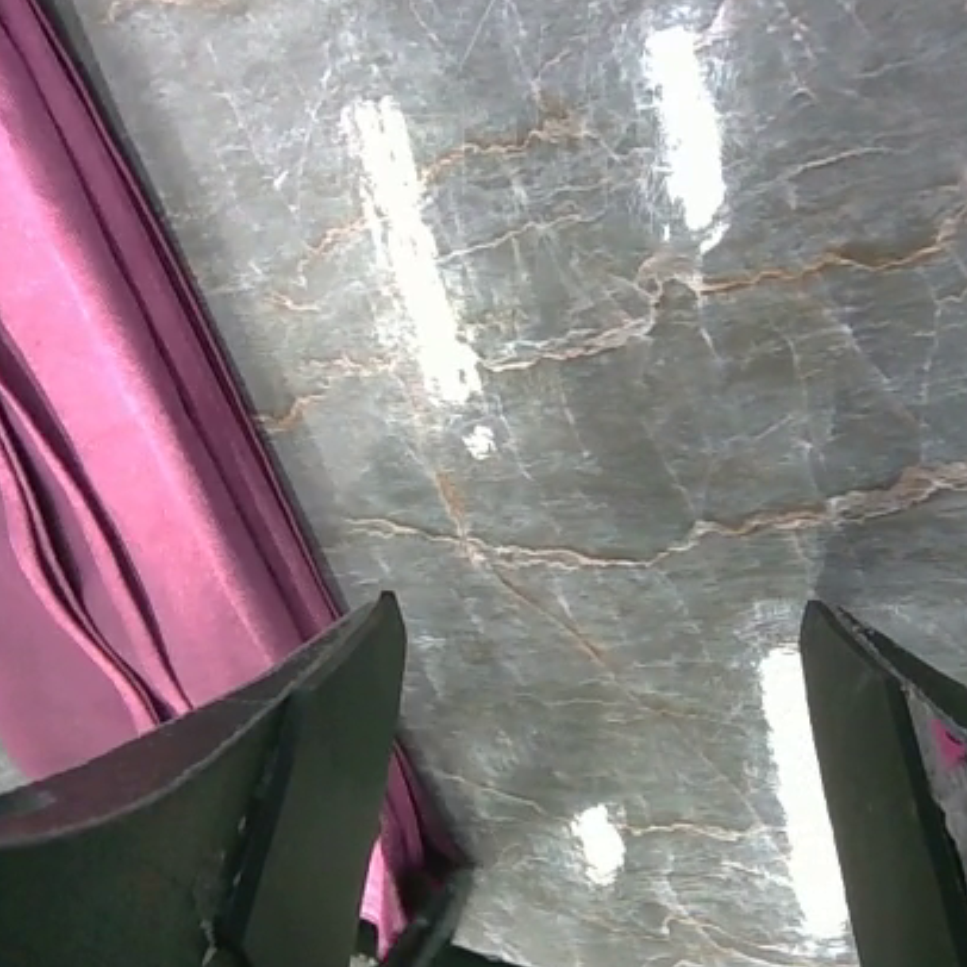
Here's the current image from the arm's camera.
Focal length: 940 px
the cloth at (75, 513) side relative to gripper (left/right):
Left
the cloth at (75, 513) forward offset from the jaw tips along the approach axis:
6 centimetres
